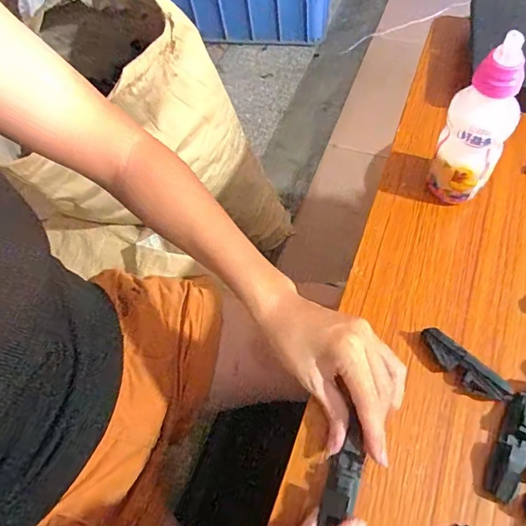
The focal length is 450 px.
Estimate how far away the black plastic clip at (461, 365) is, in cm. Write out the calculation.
Opposite edges: (420, 332), (506, 401)
True span: about 8.2 cm
Apparent span = sqrt((506 - 420)^2 + (401 - 332)^2) = 110 px
Distance from the camera = focal length * true span / apparent span = 450 * 8.2 / 110 = 33.5 cm
